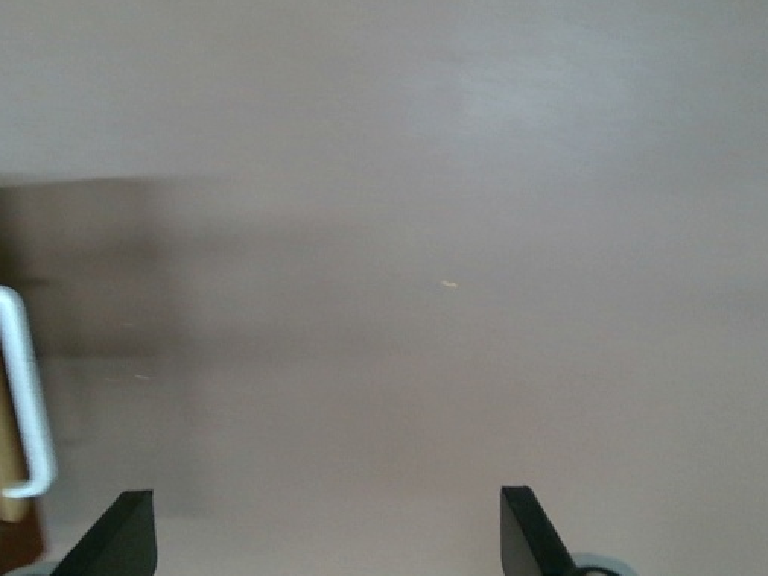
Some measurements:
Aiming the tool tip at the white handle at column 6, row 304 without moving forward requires 25.6 cm left and 1.3 cm up.
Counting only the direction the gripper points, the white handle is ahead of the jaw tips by 27.8 cm.
